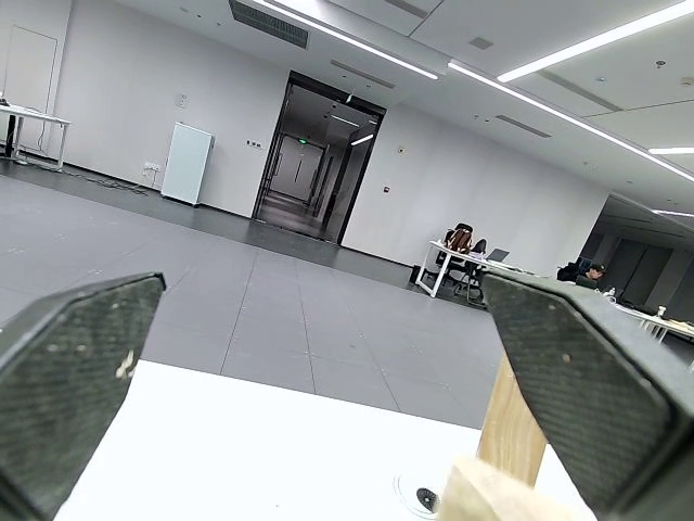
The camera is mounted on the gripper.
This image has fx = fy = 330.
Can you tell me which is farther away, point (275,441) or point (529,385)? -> Point (275,441)
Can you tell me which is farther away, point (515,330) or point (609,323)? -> Point (515,330)
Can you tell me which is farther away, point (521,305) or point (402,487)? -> Point (402,487)
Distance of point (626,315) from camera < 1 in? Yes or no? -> No
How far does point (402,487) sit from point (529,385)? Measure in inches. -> 14.5 in
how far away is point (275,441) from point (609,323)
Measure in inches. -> 14.7 in
